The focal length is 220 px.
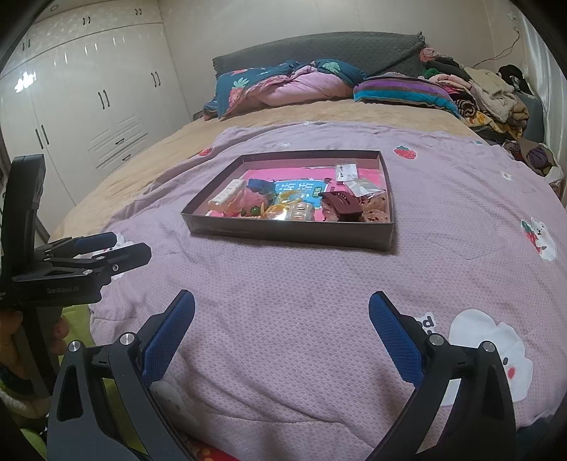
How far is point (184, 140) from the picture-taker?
106.1cm

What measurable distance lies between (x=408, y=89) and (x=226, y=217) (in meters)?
1.206

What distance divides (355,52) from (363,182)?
1.932 metres

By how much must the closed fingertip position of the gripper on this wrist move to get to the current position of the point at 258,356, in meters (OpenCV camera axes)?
(-0.022, 0.076, 0.046)

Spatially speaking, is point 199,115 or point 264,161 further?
point 199,115

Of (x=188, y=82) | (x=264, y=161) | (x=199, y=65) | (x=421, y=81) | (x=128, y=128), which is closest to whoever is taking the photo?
(x=264, y=161)

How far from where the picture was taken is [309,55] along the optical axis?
151.5 cm

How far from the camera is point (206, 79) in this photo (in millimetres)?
2110

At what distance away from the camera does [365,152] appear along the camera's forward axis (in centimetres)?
38.4

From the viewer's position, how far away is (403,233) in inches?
9.91

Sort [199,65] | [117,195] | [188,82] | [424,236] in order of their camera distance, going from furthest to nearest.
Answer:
1. [188,82]
2. [199,65]
3. [117,195]
4. [424,236]

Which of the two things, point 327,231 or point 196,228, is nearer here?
point 327,231

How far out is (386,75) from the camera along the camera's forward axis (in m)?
0.934

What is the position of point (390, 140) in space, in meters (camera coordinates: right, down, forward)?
(0.292, -0.249, 0.494)

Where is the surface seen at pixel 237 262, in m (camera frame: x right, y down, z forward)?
(-0.056, 0.038, 0.272)

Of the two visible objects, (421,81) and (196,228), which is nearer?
(196,228)

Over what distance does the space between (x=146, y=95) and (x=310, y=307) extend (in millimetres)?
2861

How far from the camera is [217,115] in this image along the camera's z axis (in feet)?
4.716

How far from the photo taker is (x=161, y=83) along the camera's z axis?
1957mm

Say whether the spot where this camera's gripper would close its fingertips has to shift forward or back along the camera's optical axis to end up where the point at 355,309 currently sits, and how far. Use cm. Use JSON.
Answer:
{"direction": "forward", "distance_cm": 6.4}

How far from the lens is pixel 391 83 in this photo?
0.877 meters

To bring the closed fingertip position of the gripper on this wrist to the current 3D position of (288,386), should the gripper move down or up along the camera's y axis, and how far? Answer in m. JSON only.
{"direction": "down", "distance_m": 0.092}

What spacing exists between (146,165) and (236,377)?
3.421 ft

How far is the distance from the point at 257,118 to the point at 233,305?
106.4 cm

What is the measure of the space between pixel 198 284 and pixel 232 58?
97.25 inches

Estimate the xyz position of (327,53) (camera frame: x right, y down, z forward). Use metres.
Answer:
(0.417, -1.632, 1.452)

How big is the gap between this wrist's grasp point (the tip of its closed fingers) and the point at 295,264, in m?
0.122
